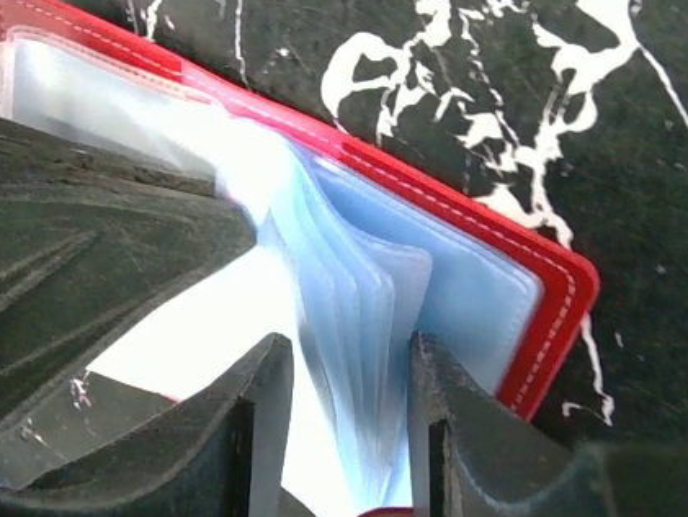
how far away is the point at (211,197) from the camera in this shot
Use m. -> 0.159 m
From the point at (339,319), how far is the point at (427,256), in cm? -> 2.4 cm
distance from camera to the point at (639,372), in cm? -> 13.0 cm
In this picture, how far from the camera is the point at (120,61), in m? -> 0.167 m
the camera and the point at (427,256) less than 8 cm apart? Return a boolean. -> false
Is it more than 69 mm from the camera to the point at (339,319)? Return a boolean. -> true
